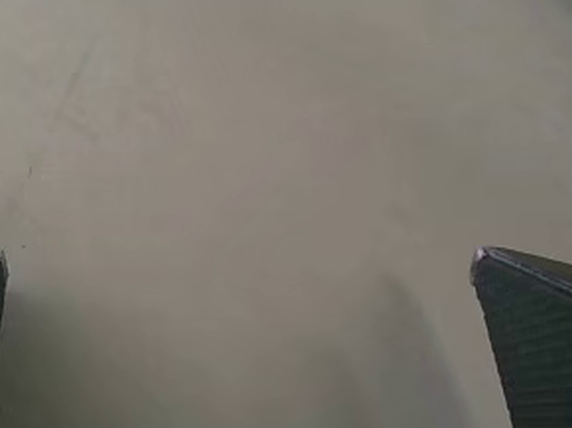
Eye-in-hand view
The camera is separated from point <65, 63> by 13.2 centimeters.
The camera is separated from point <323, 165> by 13.7 centimeters.
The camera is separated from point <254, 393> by 11.0 centimeters.
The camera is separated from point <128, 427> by 10.2 centimeters.
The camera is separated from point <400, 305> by 12.5 centimeters.
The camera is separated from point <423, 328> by 12.4 centimeters.
